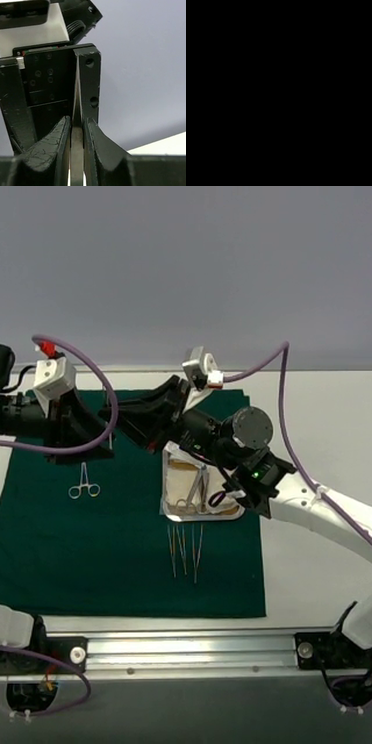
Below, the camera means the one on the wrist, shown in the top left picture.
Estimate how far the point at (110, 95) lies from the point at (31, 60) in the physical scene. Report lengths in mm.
543 millimeters
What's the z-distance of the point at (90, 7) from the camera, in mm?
239 millimeters
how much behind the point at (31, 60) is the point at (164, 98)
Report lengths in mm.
591 millimeters
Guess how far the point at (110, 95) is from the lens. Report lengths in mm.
695 millimeters
